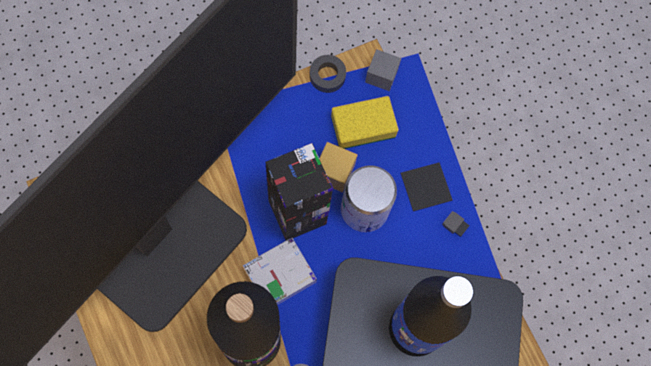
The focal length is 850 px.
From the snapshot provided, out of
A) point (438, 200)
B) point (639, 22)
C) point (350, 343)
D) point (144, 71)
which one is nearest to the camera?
point (144, 71)

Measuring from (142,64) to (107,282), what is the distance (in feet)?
3.534

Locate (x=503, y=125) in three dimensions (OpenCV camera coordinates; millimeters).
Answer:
(464, -148, 2207)

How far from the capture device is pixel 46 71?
2198mm

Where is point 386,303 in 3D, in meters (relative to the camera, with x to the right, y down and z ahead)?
(0.084, 0.168, 1.174)

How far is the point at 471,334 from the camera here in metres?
1.167

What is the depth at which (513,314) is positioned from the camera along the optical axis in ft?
3.863

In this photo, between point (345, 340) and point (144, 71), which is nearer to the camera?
point (144, 71)

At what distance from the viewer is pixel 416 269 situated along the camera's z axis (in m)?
1.190

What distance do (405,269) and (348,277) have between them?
0.264 ft

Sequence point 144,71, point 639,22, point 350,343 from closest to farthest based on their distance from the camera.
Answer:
point 144,71
point 350,343
point 639,22

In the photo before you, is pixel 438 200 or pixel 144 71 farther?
pixel 438 200

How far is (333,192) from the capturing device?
4.317 feet

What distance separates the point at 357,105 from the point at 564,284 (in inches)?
39.69

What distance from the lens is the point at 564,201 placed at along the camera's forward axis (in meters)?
2.153

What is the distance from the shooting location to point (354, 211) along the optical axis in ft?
3.966

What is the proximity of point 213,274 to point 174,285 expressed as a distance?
0.201 feet

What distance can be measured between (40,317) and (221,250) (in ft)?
1.046

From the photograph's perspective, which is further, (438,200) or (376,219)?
(438,200)

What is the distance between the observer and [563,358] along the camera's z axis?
2.036 meters

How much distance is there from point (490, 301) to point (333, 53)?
3.937 feet

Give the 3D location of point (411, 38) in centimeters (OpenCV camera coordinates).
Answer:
(23.1, -38.8, 227.0)

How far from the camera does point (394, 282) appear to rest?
3.883ft
